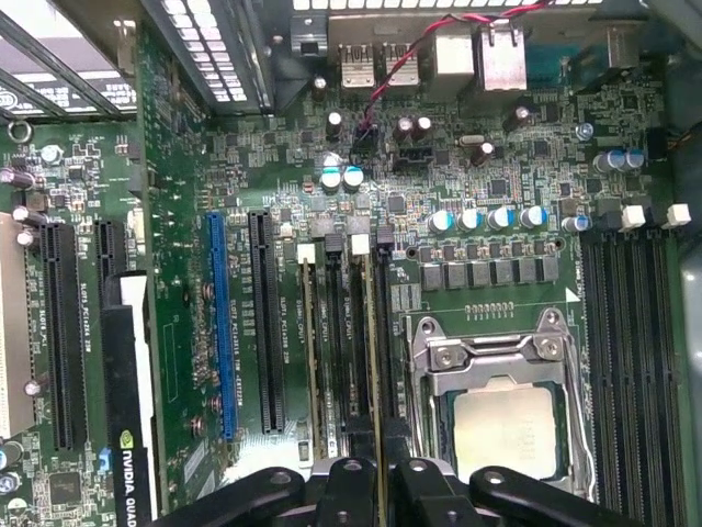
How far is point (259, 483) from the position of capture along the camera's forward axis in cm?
10.3

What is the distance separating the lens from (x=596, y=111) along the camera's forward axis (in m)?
0.195

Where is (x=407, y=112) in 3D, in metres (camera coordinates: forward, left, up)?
(0.186, -0.024, 0.067)

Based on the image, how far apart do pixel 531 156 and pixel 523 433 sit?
0.120 metres

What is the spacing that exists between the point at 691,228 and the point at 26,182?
0.283m

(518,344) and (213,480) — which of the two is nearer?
(213,480)

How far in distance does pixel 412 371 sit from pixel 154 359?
10.5 cm

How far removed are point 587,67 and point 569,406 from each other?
0.147m

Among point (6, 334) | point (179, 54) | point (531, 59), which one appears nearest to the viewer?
point (179, 54)

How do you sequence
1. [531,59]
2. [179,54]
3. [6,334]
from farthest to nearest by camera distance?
[531,59]
[6,334]
[179,54]

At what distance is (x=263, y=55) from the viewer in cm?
15.1

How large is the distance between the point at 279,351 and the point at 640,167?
18.0 centimetres

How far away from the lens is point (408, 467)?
119 millimetres

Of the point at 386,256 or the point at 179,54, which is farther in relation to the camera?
the point at 386,256

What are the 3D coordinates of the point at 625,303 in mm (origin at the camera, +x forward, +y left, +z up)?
(190, -122, -15)

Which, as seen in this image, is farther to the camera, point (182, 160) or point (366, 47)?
point (366, 47)

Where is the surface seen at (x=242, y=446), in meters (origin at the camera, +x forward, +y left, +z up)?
(0.181, 0.045, -0.074)

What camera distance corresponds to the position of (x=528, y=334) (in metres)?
0.186

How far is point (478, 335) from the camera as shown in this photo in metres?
0.187

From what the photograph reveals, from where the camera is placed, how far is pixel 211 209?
179 mm

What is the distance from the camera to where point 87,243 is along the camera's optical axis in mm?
178

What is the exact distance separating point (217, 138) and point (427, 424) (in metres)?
0.150

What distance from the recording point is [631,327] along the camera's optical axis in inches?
7.53
